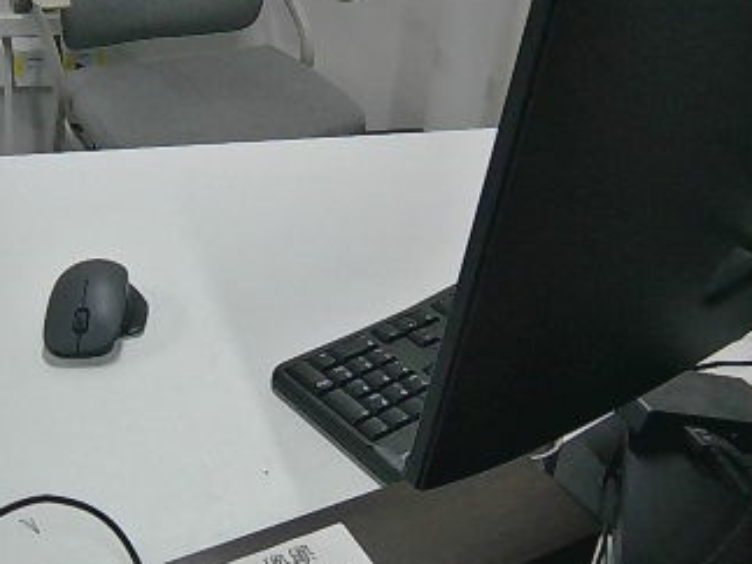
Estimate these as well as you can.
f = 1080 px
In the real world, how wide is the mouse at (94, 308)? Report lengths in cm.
7.7cm.

